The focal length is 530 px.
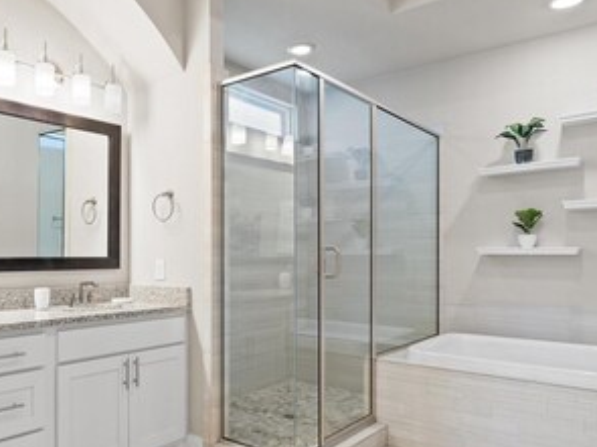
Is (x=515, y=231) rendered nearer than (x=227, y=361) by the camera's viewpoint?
No

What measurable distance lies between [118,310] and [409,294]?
84.8 inches

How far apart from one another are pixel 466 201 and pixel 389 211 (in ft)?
2.74

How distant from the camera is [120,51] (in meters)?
3.09

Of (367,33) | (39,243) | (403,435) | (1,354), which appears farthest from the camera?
(367,33)

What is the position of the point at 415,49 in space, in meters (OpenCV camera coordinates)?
(0.78, -1.24, 4.16)

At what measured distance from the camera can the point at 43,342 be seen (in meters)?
2.15

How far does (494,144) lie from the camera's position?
13.7 ft

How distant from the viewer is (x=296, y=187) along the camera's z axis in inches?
109

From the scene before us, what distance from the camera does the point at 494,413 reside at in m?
2.98

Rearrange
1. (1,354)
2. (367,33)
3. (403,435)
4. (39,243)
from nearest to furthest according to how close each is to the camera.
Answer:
1. (1,354)
2. (39,243)
3. (403,435)
4. (367,33)

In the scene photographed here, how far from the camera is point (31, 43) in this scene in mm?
2708

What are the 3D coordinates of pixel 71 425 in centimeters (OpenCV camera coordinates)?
(-103, 92, 223)

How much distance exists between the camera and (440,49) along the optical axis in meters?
4.18

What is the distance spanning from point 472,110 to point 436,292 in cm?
137

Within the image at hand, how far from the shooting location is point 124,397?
2.49 meters

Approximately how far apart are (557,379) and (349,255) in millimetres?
1173

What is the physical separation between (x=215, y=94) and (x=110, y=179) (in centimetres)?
84

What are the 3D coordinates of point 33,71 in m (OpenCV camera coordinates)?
(-1.45, -0.83, 2.72)

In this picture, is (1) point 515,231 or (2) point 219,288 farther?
(1) point 515,231

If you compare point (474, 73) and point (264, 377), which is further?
point (474, 73)

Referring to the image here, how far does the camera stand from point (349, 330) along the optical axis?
314 cm

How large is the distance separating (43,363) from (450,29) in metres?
3.24
